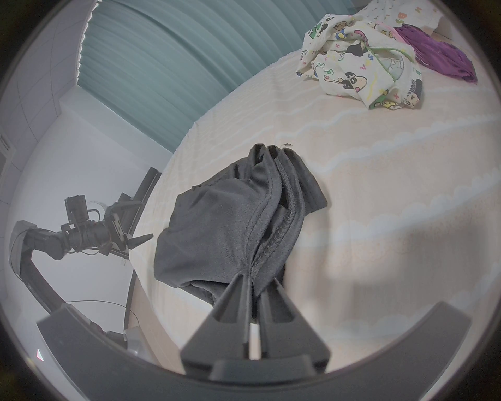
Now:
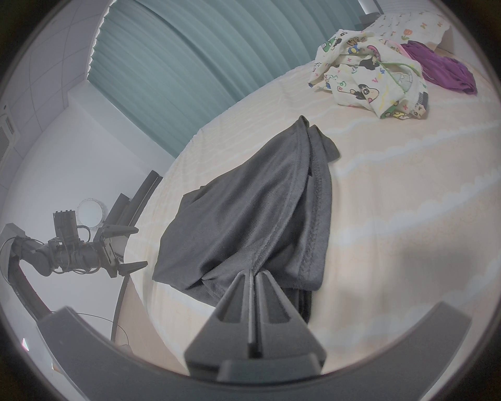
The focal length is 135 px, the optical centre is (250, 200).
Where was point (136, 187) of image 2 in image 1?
[137, 185]
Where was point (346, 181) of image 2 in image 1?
[325, 181]
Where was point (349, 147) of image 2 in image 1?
[332, 143]
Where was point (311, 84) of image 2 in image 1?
[299, 73]
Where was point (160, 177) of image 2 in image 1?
[159, 173]
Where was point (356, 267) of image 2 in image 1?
[327, 271]
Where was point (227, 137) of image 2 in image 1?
[219, 132]
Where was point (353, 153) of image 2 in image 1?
[336, 149]
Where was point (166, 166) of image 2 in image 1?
[165, 162]
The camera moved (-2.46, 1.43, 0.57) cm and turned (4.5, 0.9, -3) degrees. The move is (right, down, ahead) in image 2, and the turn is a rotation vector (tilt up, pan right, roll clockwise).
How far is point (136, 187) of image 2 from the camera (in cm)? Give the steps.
In image 1: (137, 185)
Lens distortion: too large to triangulate
Depth: about 186.7 cm
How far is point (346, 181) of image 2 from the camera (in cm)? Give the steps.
In image 1: (325, 181)
Lens distortion: too large to triangulate
Depth: about 12.2 cm
